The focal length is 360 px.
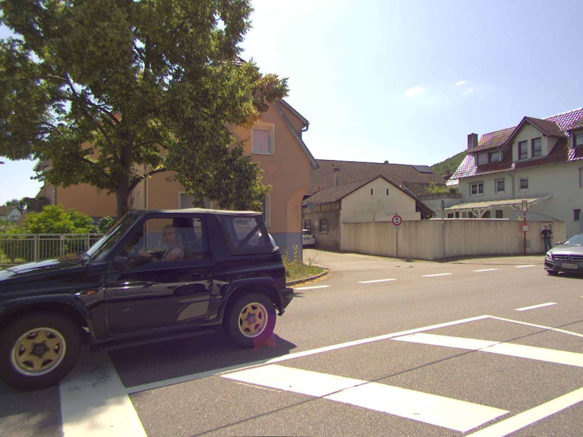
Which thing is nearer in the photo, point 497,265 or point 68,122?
point 68,122

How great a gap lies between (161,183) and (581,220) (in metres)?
29.9

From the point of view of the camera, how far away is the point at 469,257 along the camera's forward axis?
18167 mm

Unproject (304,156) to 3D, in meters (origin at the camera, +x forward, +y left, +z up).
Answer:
(17.58, -0.64, 2.89)

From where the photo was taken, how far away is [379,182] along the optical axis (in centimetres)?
2851

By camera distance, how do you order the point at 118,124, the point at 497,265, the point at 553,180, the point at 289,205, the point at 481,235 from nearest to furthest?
the point at 118,124, the point at 497,265, the point at 289,205, the point at 481,235, the point at 553,180

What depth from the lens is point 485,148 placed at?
37.0 metres

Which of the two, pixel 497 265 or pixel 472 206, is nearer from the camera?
pixel 497 265

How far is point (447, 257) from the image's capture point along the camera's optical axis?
18.6 m

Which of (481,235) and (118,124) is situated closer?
(118,124)

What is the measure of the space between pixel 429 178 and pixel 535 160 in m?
9.66

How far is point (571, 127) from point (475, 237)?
17.7 m

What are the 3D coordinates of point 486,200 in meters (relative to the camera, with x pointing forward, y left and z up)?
(33.87, -17.85, 1.63)

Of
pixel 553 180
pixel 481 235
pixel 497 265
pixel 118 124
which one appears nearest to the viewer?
pixel 118 124

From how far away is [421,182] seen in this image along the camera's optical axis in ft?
145

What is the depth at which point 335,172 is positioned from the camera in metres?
36.2

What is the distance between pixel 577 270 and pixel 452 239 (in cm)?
719

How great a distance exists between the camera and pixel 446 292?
8222mm

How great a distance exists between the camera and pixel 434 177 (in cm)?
4742

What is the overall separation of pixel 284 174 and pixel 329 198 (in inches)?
414

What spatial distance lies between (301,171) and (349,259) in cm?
504

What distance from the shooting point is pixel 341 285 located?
9.10m

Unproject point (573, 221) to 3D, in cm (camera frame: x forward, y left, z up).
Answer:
(2959, -2227, -25)
